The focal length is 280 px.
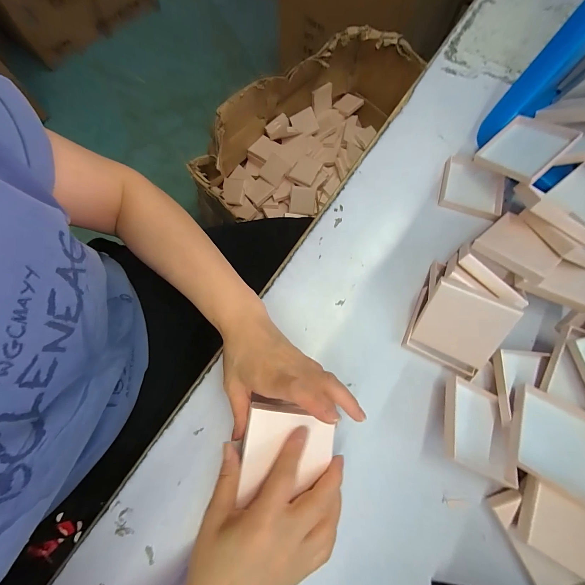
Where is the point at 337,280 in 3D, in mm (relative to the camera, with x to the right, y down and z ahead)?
(56, -16, 344)

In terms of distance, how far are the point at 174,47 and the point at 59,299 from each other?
75.58 inches

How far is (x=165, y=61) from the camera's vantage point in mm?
1485

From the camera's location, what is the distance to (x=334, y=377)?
25.6 cm

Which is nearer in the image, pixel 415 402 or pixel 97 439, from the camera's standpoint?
pixel 97 439

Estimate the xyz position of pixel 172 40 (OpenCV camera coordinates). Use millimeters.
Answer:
(-644, -1365, 1494)

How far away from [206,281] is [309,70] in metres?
0.832

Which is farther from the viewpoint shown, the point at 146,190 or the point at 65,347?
the point at 146,190

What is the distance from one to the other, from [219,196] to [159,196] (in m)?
0.365

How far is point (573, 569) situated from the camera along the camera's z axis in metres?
0.235

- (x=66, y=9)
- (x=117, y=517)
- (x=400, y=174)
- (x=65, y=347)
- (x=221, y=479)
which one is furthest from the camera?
(x=66, y=9)

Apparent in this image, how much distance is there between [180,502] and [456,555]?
0.264m

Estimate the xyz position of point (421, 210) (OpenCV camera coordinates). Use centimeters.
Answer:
(17.2, -11.0, 37.3)

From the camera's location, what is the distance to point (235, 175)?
92.3 centimetres

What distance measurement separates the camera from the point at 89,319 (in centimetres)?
21.5

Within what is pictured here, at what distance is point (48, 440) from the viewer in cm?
18.0

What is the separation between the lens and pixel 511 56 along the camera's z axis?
1.494ft

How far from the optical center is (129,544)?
0.272 m

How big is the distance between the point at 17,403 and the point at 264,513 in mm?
176

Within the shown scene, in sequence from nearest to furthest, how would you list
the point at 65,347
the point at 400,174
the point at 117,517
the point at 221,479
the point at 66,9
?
the point at 65,347
the point at 221,479
the point at 117,517
the point at 400,174
the point at 66,9

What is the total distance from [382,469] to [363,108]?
1.091 metres

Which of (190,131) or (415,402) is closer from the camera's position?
(415,402)

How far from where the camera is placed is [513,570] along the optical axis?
269mm
